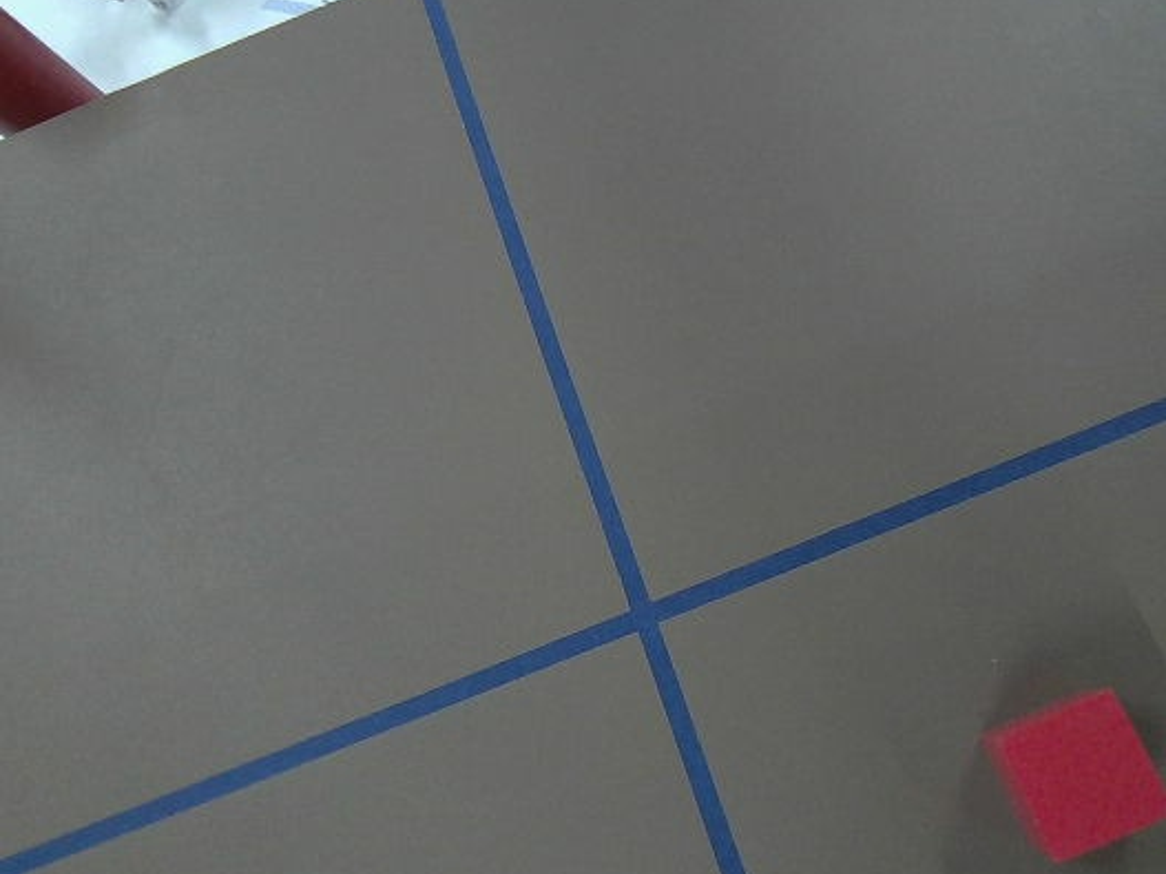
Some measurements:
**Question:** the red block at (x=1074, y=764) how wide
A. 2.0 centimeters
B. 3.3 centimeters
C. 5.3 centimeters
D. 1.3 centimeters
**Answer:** C.

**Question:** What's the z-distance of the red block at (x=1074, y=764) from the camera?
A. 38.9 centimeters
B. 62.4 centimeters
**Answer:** A.

